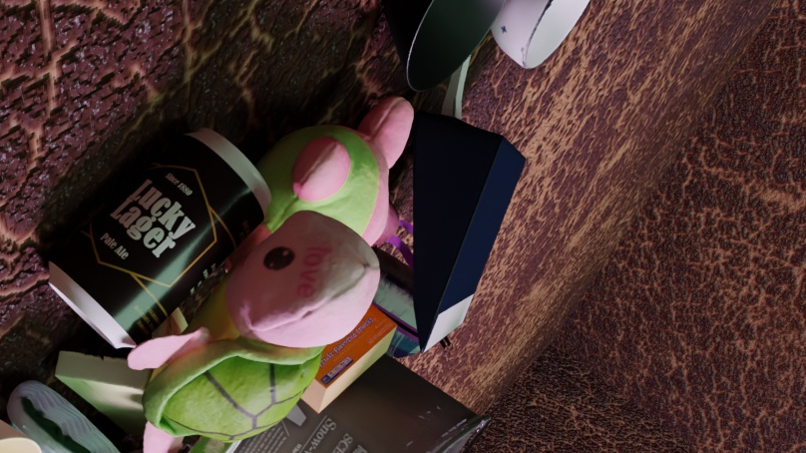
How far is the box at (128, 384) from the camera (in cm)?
69.1
